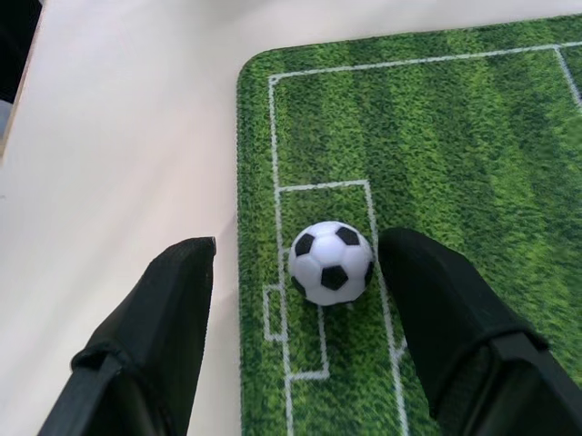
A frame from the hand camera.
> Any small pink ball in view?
No
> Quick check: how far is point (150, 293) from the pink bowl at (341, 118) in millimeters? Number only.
Pink bowl not visible
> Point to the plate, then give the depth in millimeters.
Not in frame
